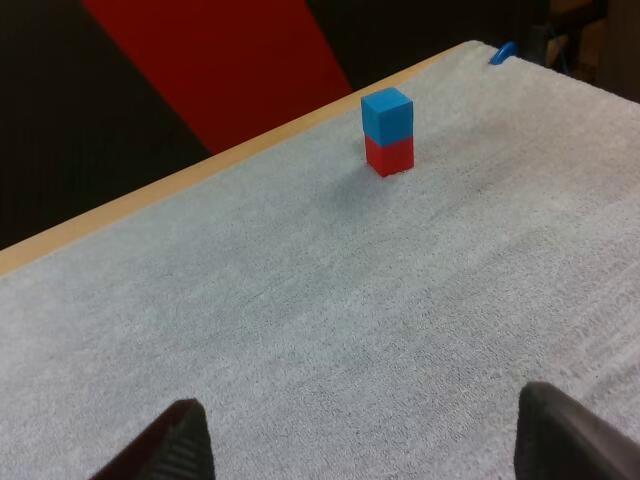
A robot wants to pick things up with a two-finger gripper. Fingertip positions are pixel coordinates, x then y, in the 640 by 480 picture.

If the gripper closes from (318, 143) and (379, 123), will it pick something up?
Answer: No

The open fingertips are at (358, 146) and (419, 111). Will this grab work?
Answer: Yes

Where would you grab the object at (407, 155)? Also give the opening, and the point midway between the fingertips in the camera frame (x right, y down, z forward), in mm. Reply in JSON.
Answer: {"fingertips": [[357, 137], [418, 117]], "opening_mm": 68, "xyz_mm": [56, -125, 613]}

